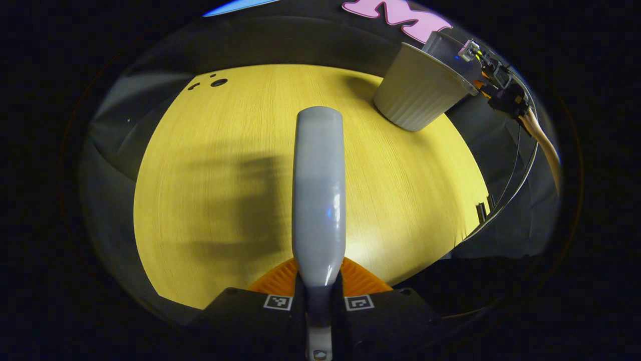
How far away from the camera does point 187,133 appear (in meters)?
0.249

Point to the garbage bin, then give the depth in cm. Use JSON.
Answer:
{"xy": [418, 93], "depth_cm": 24.5}

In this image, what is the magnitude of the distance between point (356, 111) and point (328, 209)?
14.31 inches

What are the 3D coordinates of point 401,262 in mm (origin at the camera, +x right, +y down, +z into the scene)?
(142, 156, 221)

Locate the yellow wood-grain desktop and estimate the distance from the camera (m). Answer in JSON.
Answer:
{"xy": [210, 165], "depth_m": 0.237}

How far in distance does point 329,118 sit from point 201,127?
31.5 centimetres

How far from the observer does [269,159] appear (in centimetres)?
26.2

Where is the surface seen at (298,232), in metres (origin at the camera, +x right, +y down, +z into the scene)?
(-0.014, 0.037, 0.100)

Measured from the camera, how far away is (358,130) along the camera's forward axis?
1.120 feet

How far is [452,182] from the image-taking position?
1.038 ft

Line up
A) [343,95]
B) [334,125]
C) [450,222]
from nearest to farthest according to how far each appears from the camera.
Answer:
[334,125] < [450,222] < [343,95]

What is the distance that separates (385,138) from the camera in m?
0.351

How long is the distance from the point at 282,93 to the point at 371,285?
446 mm

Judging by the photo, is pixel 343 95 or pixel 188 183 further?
pixel 343 95

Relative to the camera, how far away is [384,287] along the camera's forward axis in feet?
0.256

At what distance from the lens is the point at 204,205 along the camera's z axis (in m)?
0.208

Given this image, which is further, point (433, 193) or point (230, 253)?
point (433, 193)

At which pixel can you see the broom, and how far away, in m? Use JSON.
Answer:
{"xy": [319, 190], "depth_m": 0.106}

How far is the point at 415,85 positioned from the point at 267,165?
35.5cm

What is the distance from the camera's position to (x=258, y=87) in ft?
1.120
